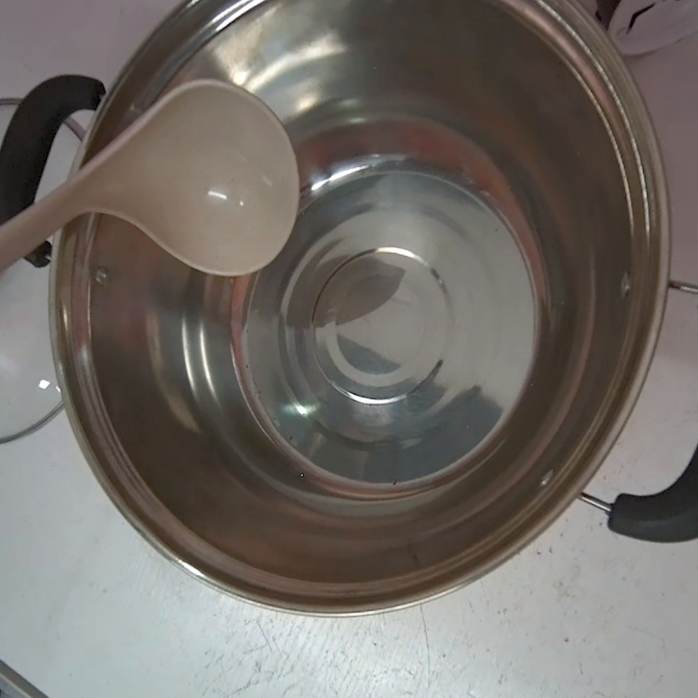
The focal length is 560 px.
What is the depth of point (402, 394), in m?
0.343
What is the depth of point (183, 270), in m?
0.329
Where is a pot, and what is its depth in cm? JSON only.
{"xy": [343, 419], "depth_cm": 35.2}
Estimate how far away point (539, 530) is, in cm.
20.1
